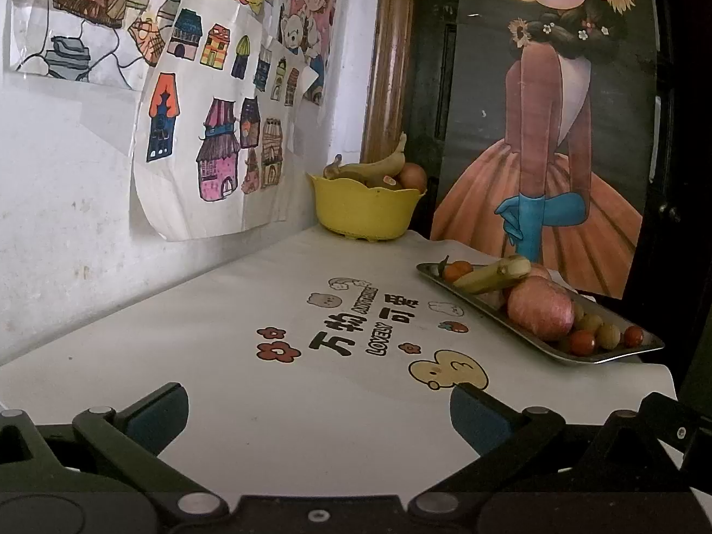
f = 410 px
Along whichever side is longest, how long is the yellow bowl? Use a full sentence.

At full length, the yellow bowl measures close to 16.4 cm.

I want to know how far the wooden post @ (394, 18) is from the camera. Use a full sentence.

The depth of the wooden post @ (394, 18) is 69.6 cm.

Give the 3D distance separating the yellow bowl @ (352, 209) and the wooden post @ (394, 18). Use a full sentence.

A string stretched from the yellow bowl @ (352, 209) to the wooden post @ (394, 18) would measure 44.6 cm.

For this image, determine the depth of the yellow bowl. Use a full sentence.

The distance from the camera to the yellow bowl is 65.1 cm.

